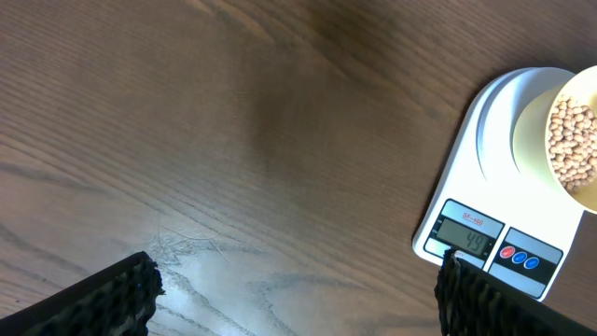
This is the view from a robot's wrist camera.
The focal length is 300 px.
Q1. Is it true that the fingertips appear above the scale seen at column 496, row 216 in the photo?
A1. No.

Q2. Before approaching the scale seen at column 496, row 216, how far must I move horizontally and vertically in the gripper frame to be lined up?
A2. 18.7 cm to the right, 9.4 cm down.

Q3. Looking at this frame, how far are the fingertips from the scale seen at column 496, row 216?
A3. About 26.8 cm.

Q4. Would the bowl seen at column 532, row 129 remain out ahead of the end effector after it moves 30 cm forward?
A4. No.

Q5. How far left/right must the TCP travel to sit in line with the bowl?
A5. 18.6 cm to the right.

